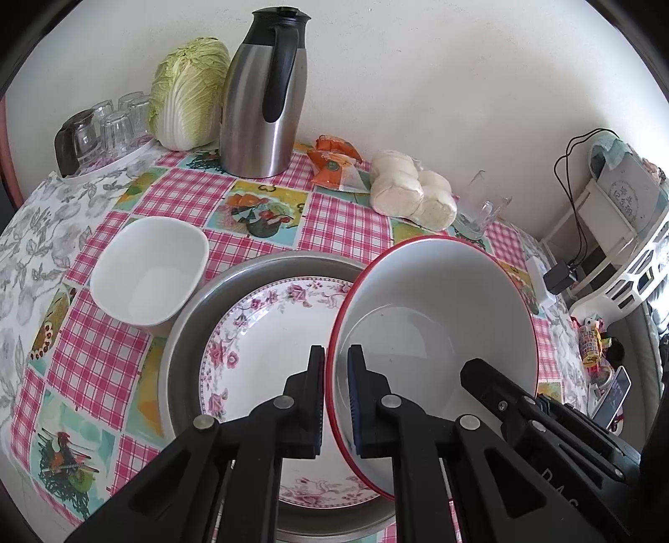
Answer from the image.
Identify the one closer to the camera: the orange packet at (x=335, y=163) or the white squarish bowl at (x=146, y=272). Return JSON.
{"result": "white squarish bowl"}
Depth of the metal basin at (x=184, y=334) from the viewer? In inches, please. Round it. Return JSON.
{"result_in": 6}
Between the metal basin at (x=184, y=334) and the cabbage at (x=184, y=96), what's the distance? In inches, please. Round it. Return JSON.
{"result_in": 14}
Please compute the straight-line distance between pixel (x=494, y=310) and the steel thermos jug at (x=264, y=100). In inches, please. Round it. Return JSON.
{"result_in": 12}
I want the depth gap: how far behind pixel (x=494, y=310) is the cabbage at (x=184, y=96)? In inches, please. Round it. Return JSON.
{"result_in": 5}
Which is nearer in depth, the steel thermos jug at (x=264, y=100) or the flowered plate at (x=268, y=334)? Return JSON.
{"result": "flowered plate"}
How far does pixel (x=243, y=95) lie from the point of view of this shot? In inches, please. Round it. Return JSON.
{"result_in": 10}
I want to know how far pixel (x=515, y=216) is from the camera. In inches, please. Round it. Return JSON.
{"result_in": 23}
